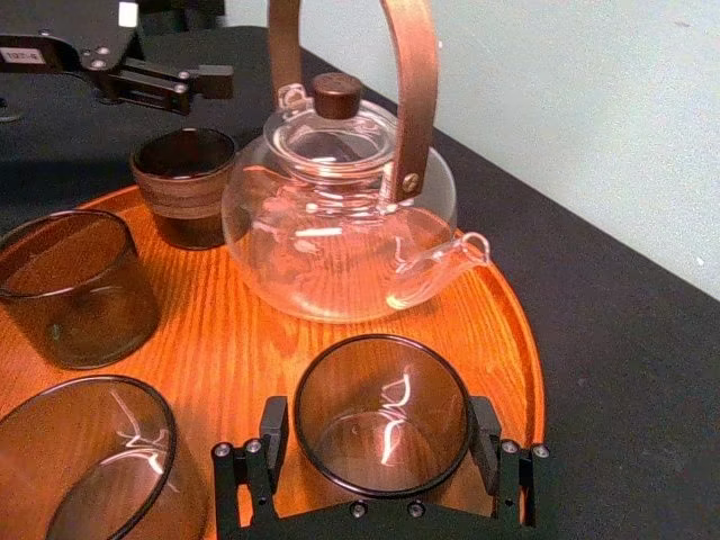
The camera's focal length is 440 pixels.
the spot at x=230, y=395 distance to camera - 23.0 centimetres
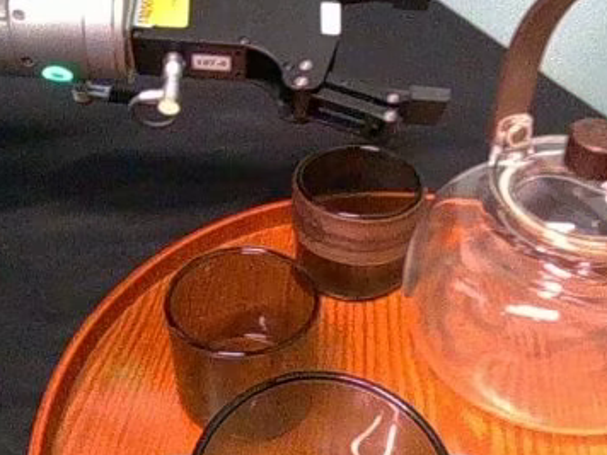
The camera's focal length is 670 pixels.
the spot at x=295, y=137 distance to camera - 51.0 centimetres
